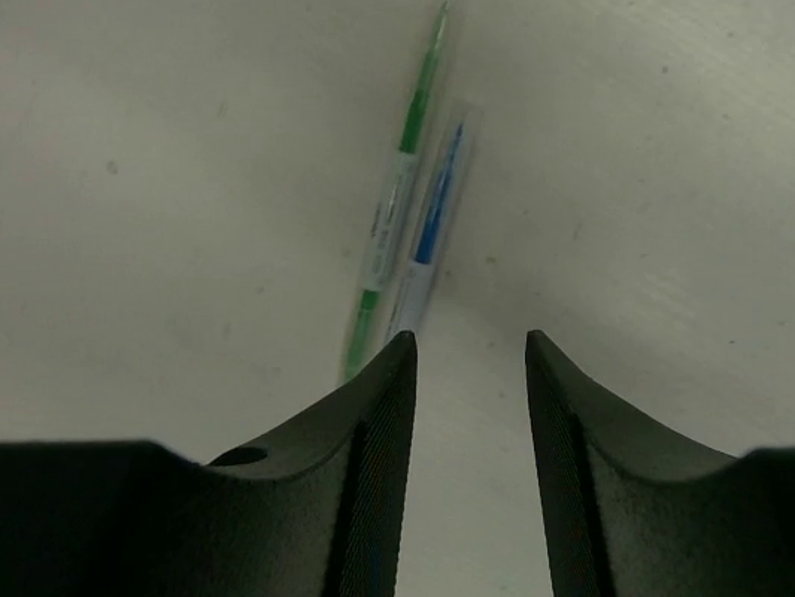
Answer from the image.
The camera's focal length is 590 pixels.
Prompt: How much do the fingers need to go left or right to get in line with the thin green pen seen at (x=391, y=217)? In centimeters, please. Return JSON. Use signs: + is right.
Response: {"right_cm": -2.7}

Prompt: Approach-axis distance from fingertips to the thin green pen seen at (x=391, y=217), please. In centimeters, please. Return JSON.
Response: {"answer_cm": 5.3}

